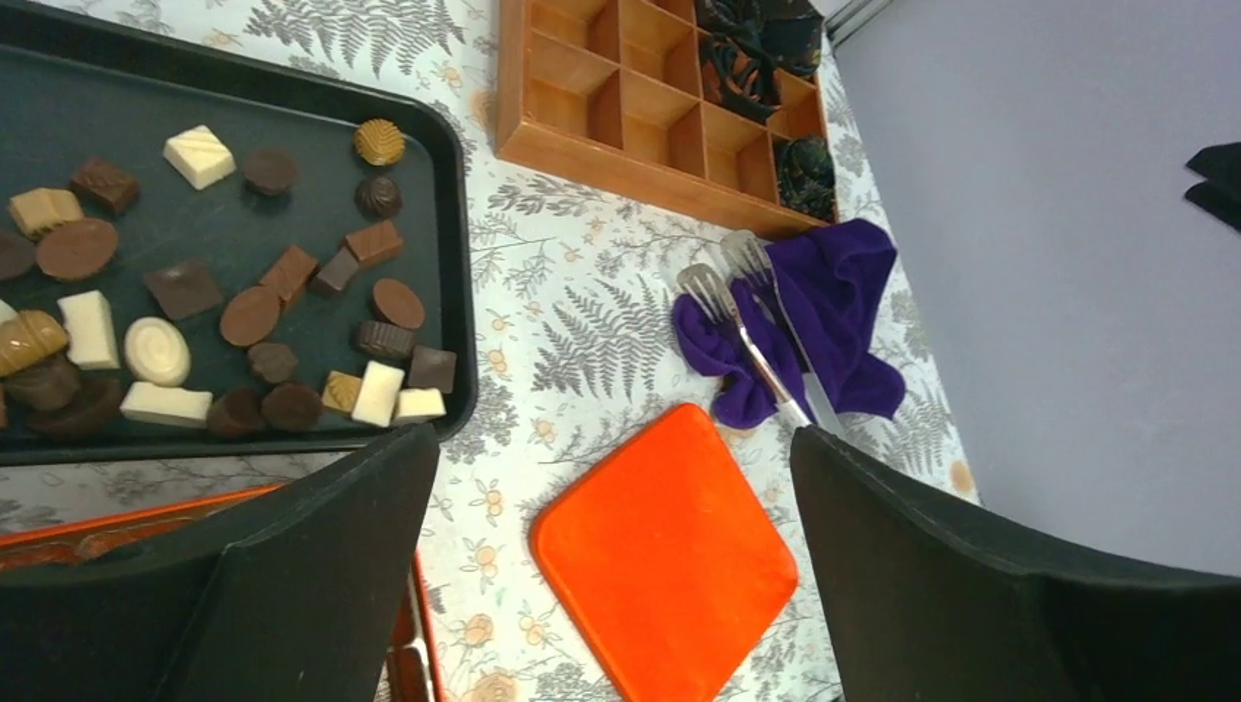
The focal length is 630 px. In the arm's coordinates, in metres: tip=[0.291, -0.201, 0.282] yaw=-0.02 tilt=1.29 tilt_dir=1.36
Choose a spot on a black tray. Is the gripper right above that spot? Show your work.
Black tray: at (315, 117)
Spot straight below the gripper: (365, 528)
Gap right in the image ≈ -0.068 m
Gap up in the image ≈ 0.260 m
Image right, in the arm's axes = (cos(yaw), sin(yaw)) = (cos(-0.02), sin(-0.02)) = (1.000, -0.020)
Image up, in the arm's axes = (-sin(yaw), cos(yaw)) = (0.020, 1.000)
Move = gap right · image right + gap up · image up = -0.068 · (1.000, -0.020) + 0.260 · (0.020, 1.000) = (-0.063, 0.261) m
Target = tip + move = (0.291, -0.201) + (-0.063, 0.261) = (0.228, 0.060) m
Distance to move = √((-0.063)² + 0.261²) = 0.268 m
Lined up (within 0.02 m)? 0.268 ≥ 0.02, so no
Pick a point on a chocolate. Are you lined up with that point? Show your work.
Chocolate: at (248, 315)
Spot straight below the gripper: (365, 528)
Gap right in the image ≈ -0.080 m
Gap up in the image ≈ 0.108 m
Image right, in the arm's axes = (cos(yaw), sin(yaw)) = (cos(-0.02), sin(-0.02)) = (1.000, -0.020)
Image up, in the arm's axes = (-sin(yaw), cos(yaw)) = (0.020, 1.000)
Move = gap right · image right + gap up · image up = -0.080 · (1.000, -0.020) + 0.108 · (0.020, 1.000) = (-0.078, 0.110) m
Target = tip + move = (0.291, -0.201) + (-0.078, 0.110) = (0.213, -0.091) m
Distance to move = √((-0.078)² + 0.110²) = 0.135 m
Lined up (within 0.02 m)? 0.135 ≥ 0.02, so no
